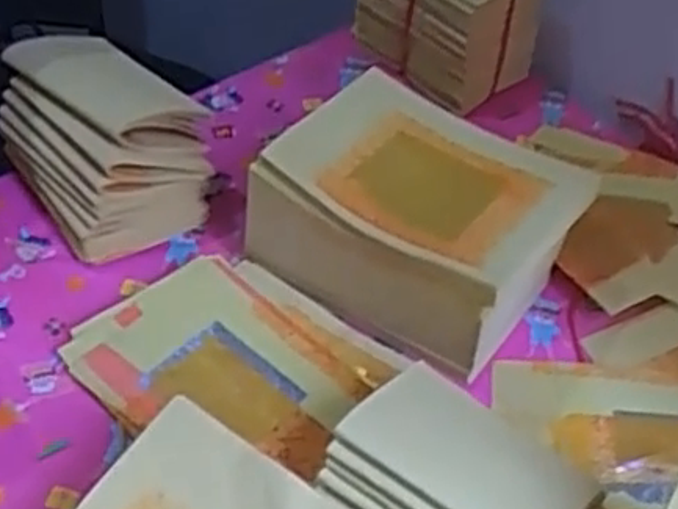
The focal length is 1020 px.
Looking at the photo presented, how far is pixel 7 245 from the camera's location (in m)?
0.89

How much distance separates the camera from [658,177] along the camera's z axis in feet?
3.20

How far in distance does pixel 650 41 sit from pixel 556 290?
287mm

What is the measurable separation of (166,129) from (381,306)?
0.773 feet

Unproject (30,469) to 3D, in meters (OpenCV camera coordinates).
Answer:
(-0.222, 0.155, 0.729)

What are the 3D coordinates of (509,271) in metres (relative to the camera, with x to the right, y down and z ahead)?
(0.125, 0.013, 0.740)

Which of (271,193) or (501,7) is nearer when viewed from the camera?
(271,193)

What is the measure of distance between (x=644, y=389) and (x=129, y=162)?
18.14 inches

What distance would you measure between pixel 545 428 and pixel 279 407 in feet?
0.69

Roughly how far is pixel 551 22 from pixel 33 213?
1.822 ft

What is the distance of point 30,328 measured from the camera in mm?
831

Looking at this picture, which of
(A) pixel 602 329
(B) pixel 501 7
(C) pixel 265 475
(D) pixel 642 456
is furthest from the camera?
(B) pixel 501 7

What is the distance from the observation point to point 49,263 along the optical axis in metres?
0.89

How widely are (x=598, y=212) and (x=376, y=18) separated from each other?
0.32 meters

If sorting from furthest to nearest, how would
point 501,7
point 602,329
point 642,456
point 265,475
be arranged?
point 501,7 > point 602,329 > point 642,456 > point 265,475

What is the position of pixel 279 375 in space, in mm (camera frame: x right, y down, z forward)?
(-47, 96, 806)

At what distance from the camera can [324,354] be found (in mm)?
814

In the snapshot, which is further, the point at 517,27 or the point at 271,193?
the point at 517,27

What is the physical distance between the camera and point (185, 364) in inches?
31.48

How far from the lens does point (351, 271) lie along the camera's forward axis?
0.82 m

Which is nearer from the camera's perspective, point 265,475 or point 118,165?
point 265,475

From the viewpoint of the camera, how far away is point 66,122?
2.879ft

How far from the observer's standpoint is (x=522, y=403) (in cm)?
81.5
